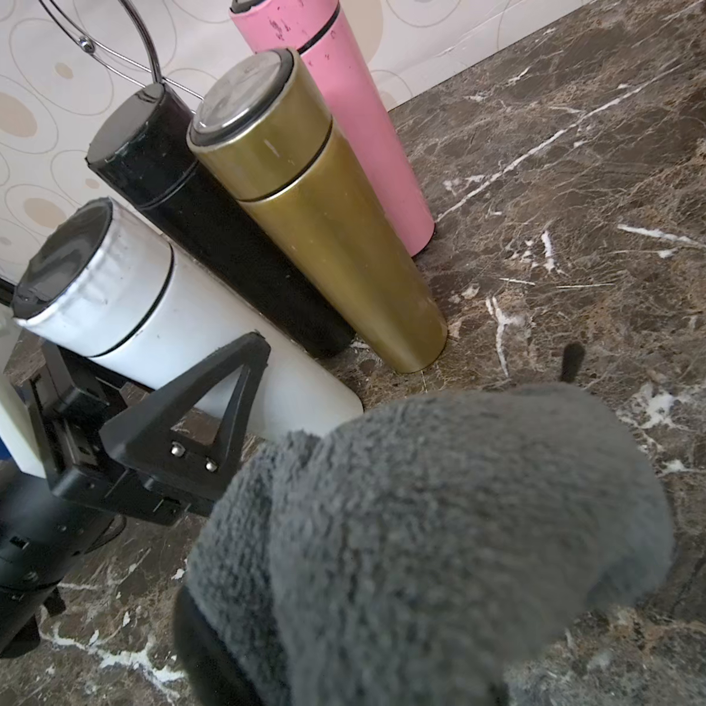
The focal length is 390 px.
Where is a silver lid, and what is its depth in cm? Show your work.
Position in the image: (250, 84)
Endpoints: (190, 133), (291, 56)
Span in the image = √((291 - 190)² + (133 - 56)²) = 127 px
True span ≈ 5.5 cm
Distance = focal length × true span / span in the image = 390 × 5.5 / 127 = 16.9 cm
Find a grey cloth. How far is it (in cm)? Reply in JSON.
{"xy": [399, 586], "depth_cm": 6.0}
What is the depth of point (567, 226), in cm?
33.4
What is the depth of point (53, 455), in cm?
16.9
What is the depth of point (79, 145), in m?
0.57
